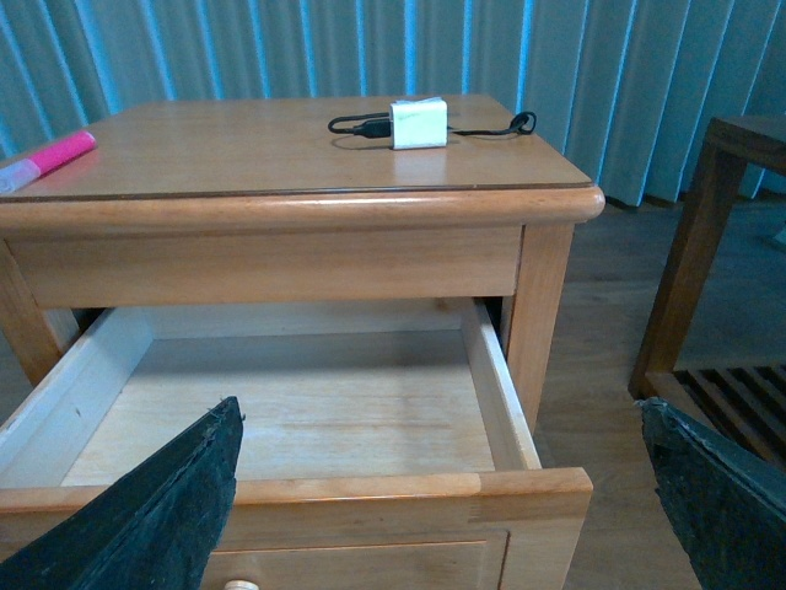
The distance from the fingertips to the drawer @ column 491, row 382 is 28.7 centimetres.
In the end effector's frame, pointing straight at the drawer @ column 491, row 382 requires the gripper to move down.
